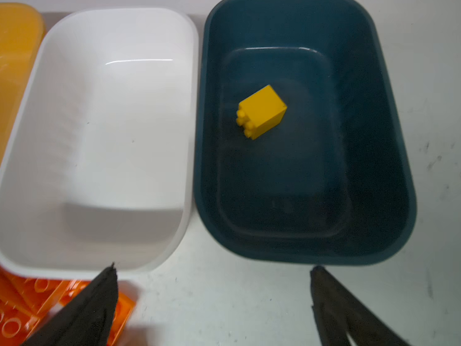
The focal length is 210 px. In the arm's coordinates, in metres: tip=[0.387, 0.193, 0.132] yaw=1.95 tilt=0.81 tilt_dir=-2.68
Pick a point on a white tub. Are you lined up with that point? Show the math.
White tub: at (24, 167)
Going straight down, the gripper lands at: (224, 254)
Offset right in the picture ~ -0.176 m
Offset up in the picture ~ 0.072 m
Picture right, in the arm's axes = (cos(yaw), sin(yaw)) = (cos(1.95), sin(1.95)) = (-0.370, 0.929)
Picture up, in the arm's axes = (-sin(yaw), cos(yaw)) = (-0.929, -0.370)
Move = offset right * picture right + offset up * picture up = -0.176 * (-0.370, 0.929) + 0.072 * (-0.929, -0.370) = (-0.002, -0.190) m
Target = tip + move = (0.387, 0.193) + (-0.002, -0.190) = (0.385, 0.003) m
Distance to move = sqrt((-0.002)**2 + (-0.190)**2) = 0.190 m
Lined up (within 0.02 m)? 0.190 >= 0.02, so no
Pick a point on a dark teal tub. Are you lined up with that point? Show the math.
Dark teal tub: at (384, 167)
Going straight down, the gripper lands at: (224, 254)
Offset right in the picture ~ 0.140 m
Offset up in the picture ~ 0.066 m
Picture right, in the arm's axes = (cos(yaw), sin(yaw)) = (cos(1.95), sin(1.95)) = (-0.370, 0.929)
Picture up, in the arm's axes = (-sin(yaw), cos(yaw)) = (-0.929, -0.370)
Move = offset right * picture right + offset up * picture up = 0.140 * (-0.370, 0.929) + 0.066 * (-0.929, -0.370) = (-0.113, 0.106) m
Target = tip + move = (0.387, 0.193) + (-0.113, 0.106) = (0.274, 0.299) m
Distance to move = sqrt((-0.113)**2 + 0.106**2) = 0.155 m
Lined up (within 0.02 m)? 0.155 >= 0.02, so no
